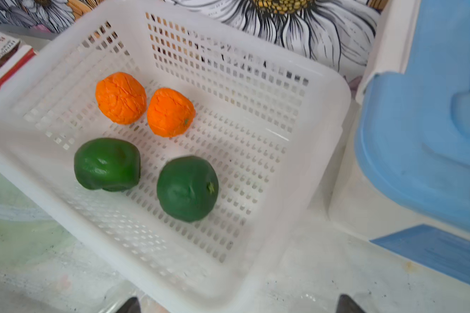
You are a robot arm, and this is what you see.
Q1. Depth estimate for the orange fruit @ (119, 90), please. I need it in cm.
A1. 32.8 cm

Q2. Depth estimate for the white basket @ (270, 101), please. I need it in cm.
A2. 32.4 cm

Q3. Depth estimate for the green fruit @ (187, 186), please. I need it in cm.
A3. 25.2 cm

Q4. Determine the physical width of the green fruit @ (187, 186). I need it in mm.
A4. 67 mm

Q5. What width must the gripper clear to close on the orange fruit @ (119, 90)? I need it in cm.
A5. 6.5 cm

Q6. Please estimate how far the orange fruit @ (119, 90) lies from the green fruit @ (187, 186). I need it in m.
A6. 0.179 m

